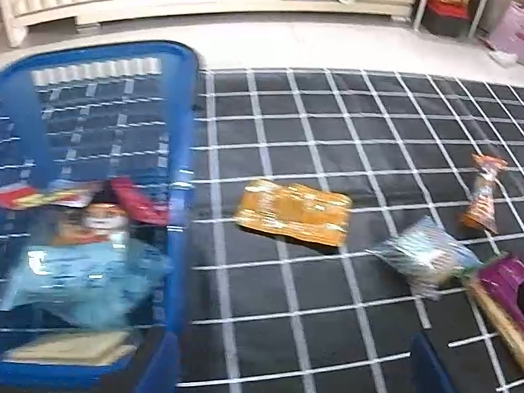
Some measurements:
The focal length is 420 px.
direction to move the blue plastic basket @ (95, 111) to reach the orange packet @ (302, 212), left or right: right
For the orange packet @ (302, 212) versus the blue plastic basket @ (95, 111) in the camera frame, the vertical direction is down.
